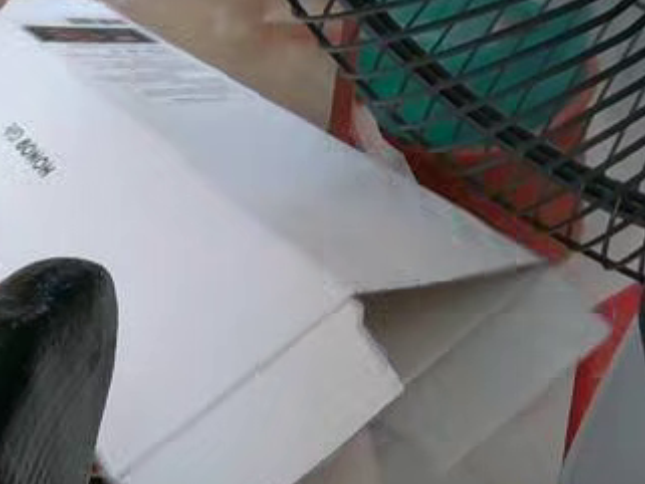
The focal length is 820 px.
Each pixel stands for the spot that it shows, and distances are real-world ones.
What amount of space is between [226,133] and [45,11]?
152 millimetres

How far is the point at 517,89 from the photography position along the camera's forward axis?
0.198 m

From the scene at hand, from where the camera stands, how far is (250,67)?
0.965 feet

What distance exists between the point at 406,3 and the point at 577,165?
57 millimetres

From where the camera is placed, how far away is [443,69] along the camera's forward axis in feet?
0.694

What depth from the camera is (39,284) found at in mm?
84

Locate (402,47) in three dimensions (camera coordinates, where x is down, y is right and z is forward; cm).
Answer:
(-4.9, 2.0, 21.2)

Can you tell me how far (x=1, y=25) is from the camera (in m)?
0.318

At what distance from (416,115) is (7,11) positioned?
20.3 cm

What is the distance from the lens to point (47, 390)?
7.2 cm

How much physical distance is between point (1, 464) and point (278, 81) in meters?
0.233

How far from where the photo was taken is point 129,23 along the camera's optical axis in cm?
34.6

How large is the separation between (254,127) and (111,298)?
0.153 metres

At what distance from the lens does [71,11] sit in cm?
35.0

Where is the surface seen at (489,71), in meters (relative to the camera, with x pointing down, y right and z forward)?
(-0.041, 0.040, 0.203)

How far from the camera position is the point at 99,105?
252 millimetres

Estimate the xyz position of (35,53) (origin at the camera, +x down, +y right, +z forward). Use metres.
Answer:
(-0.068, -0.105, 0.290)
